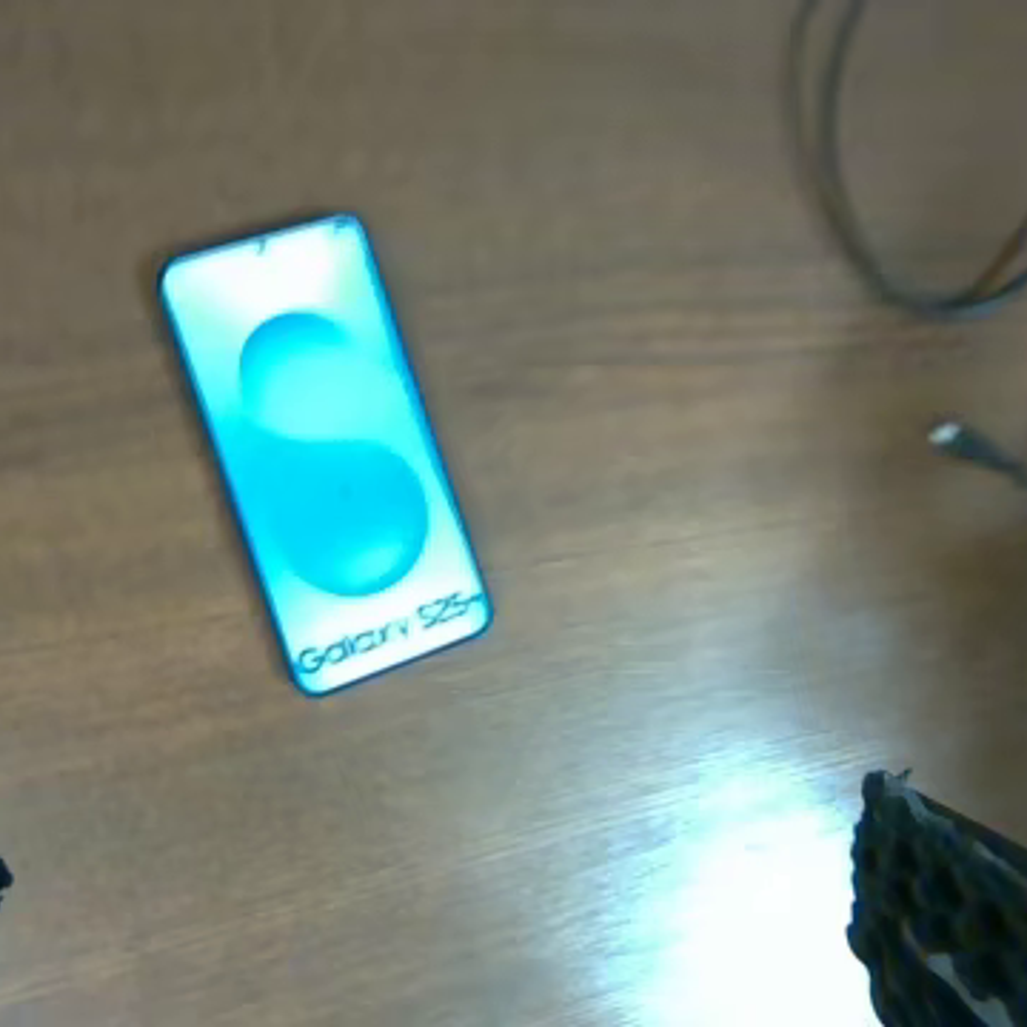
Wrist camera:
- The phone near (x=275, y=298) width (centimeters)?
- Approximately 7.4 cm
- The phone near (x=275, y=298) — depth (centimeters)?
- Approximately 32.2 cm
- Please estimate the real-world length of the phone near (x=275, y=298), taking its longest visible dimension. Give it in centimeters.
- Approximately 15.6 cm
